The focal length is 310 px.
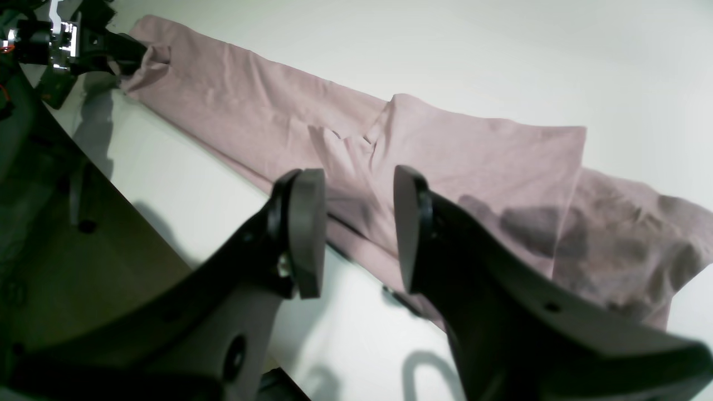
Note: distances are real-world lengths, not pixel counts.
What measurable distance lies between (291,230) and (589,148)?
25.8 centimetres

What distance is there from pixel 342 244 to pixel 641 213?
0.23m

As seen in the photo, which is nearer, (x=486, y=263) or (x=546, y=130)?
(x=486, y=263)

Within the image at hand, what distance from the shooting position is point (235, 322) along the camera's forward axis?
6.6cm

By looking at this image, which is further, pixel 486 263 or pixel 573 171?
pixel 573 171

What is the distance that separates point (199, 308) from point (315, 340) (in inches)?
9.36

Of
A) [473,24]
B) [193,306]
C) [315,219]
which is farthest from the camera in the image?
[473,24]

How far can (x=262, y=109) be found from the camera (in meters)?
0.34

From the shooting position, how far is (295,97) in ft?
1.09

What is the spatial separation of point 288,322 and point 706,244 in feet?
1.05

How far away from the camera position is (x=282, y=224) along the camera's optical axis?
0.291 ft

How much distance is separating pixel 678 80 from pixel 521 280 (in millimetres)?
294

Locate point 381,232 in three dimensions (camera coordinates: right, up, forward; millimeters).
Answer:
(21, -27, 264)

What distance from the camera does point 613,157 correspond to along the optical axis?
0.763ft

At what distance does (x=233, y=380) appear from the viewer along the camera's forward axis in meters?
0.07

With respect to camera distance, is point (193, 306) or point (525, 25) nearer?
point (193, 306)

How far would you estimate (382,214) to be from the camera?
26.7 centimetres

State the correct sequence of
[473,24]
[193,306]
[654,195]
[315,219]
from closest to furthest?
[193,306]
[315,219]
[654,195]
[473,24]

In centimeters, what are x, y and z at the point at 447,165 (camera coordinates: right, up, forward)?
(7.8, 3.1, 26.5)

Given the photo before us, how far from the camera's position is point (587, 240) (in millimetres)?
220

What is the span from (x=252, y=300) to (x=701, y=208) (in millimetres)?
291

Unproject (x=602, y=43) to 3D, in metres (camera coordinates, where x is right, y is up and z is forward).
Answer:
(0.209, 0.134, 0.258)

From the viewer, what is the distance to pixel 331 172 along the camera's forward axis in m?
0.29
